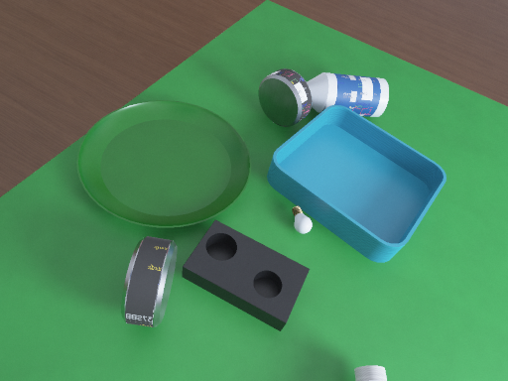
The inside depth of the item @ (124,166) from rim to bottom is 0.6 inches.
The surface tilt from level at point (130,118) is 27 degrees.
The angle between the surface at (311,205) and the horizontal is 90 degrees.
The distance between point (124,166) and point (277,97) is 9.7 inches.
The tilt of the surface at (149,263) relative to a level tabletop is 3 degrees.
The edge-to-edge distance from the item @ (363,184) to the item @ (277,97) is 0.6 inches.
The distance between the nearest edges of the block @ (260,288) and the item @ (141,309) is 0.3 inches.
